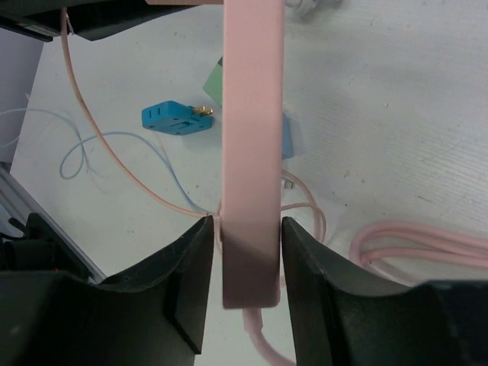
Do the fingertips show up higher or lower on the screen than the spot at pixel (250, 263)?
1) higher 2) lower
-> 1)
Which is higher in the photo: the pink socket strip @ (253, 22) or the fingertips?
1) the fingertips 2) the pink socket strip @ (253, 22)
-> 2)
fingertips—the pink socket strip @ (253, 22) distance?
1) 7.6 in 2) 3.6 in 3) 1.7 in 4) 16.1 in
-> 2)
